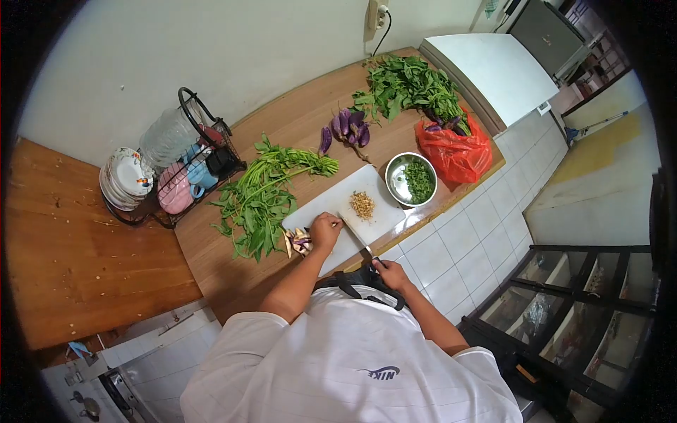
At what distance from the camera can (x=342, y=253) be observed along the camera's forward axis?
0.71 meters

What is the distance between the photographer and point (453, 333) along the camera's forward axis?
0.40m

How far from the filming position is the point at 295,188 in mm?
728

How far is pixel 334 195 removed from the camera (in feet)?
2.37

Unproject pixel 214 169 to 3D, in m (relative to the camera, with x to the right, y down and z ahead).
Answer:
(-0.410, -0.178, 0.630)

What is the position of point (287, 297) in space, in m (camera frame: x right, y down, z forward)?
(-0.100, 0.153, 0.416)

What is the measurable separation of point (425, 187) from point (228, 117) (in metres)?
0.81

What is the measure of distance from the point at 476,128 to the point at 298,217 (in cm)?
74.0

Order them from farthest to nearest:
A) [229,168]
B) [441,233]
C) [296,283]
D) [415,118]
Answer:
[441,233] → [415,118] → [229,168] → [296,283]

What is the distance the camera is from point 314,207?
720mm

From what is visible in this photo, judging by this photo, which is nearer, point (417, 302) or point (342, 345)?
point (342, 345)

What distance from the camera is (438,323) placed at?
426 mm

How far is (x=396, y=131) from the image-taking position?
2.415 ft

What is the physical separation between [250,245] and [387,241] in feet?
1.54

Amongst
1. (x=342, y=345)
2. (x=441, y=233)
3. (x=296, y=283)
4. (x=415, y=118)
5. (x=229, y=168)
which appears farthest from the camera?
(x=441, y=233)

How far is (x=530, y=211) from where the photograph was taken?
4.614 feet

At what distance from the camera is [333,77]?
2.531 ft

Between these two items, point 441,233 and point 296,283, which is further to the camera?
point 441,233

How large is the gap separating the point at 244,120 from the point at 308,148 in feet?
1.05

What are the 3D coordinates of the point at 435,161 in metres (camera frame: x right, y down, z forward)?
(0.358, -0.217, 0.700)

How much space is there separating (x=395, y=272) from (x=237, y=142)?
2.387ft

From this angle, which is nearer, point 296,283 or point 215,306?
point 296,283

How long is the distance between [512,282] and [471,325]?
1.756 feet
